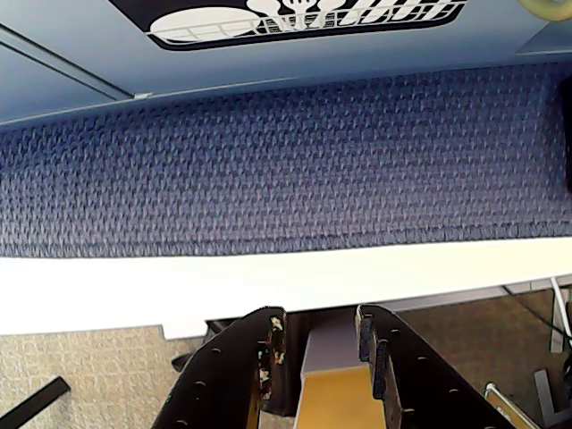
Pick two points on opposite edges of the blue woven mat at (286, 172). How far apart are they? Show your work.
True size ≈ 7.1 cm
Endpoints: (281, 89), (291, 251)
Size in pixels = √((291 - 281)² + (251 - 89)²) = 162 px
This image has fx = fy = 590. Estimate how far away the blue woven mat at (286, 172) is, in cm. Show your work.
Distance = focal length · true size / size in pixels = 590 · 7.1 / 162 = 25.9 cm
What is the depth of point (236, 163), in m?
0.257
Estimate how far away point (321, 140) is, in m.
0.255
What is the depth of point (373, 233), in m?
0.260
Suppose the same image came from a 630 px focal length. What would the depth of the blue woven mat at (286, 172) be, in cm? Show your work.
Distance = focal length · true size / size in pixels = 630 · 7.1 / 162 = 27.6 cm
